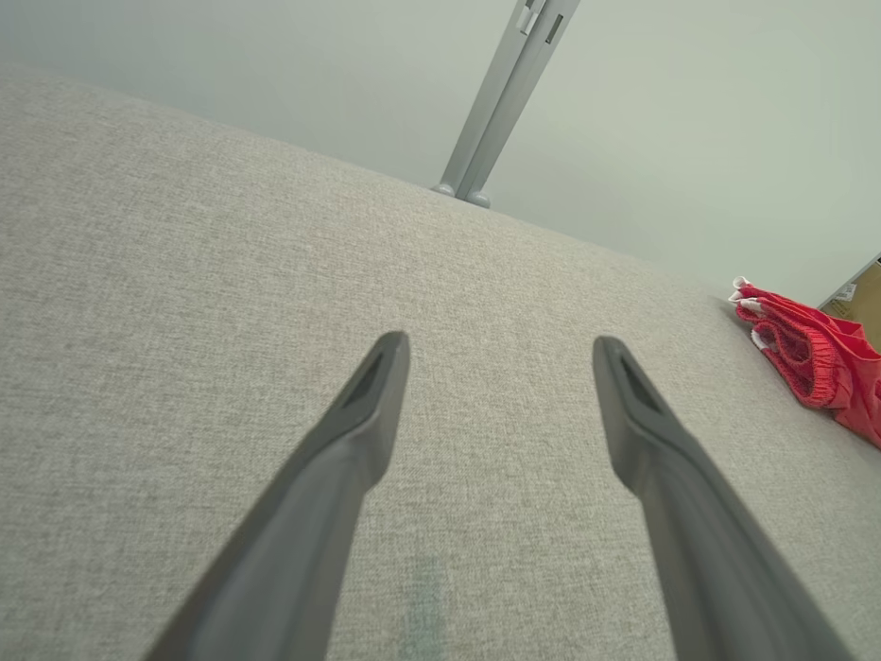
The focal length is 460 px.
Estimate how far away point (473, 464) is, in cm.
18.3
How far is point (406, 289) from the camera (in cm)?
24.1
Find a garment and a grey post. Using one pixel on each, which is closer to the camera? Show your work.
Garment: pixel (826, 378), depth ≈ 34.2 cm
Grey post: pixel (505, 95), depth ≈ 56.6 cm
Depths: 34.2 < 56.6
Answer: garment
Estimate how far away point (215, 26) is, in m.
0.41
